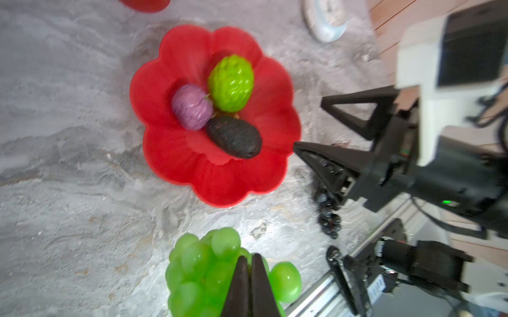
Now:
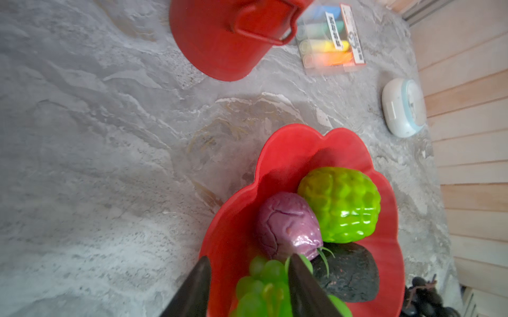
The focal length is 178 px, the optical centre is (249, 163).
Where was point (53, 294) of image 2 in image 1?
[75, 125]
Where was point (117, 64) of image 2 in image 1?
[79, 11]
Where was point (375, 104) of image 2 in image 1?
[297, 16]
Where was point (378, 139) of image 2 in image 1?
[302, 46]
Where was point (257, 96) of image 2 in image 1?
[176, 21]
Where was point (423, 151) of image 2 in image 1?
[364, 55]
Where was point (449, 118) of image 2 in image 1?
[397, 19]
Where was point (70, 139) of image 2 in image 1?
[65, 54]
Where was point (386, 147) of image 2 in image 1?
[312, 52]
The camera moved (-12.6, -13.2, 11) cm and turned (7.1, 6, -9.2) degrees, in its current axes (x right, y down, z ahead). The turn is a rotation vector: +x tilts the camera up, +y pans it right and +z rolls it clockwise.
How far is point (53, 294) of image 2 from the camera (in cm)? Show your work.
In image 1: (75, 125)
Lens distortion: small, but non-square pixels can throw off triangulation
Estimated depth ~ 10.8 cm
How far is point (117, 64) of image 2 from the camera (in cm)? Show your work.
In image 1: (79, 11)
Lens distortion: small, but non-square pixels can throw off triangulation
Estimated depth ~ 13.6 cm
